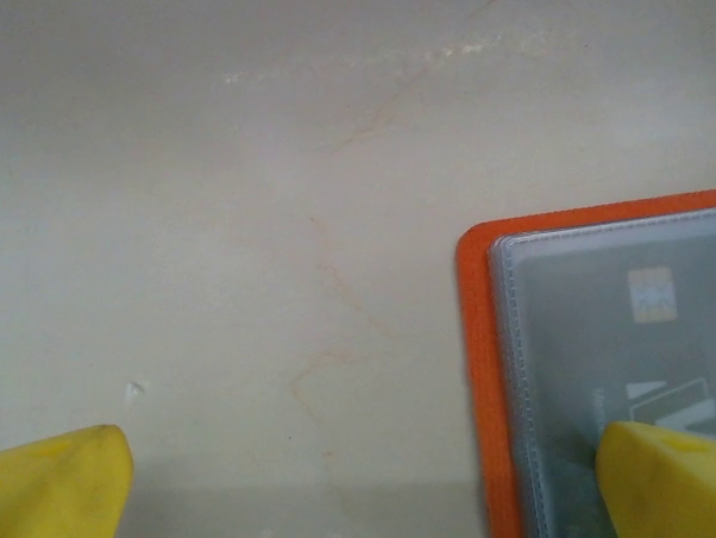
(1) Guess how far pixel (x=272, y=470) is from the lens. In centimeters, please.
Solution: approximately 10.9 cm
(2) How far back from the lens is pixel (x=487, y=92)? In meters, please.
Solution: approximately 0.110 m
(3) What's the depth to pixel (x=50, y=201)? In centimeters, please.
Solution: approximately 11.8 cm
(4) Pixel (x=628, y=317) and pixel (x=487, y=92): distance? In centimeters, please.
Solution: approximately 6.0 cm
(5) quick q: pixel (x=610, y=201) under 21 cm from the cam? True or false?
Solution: true
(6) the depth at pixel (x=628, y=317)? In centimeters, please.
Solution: approximately 10.1 cm
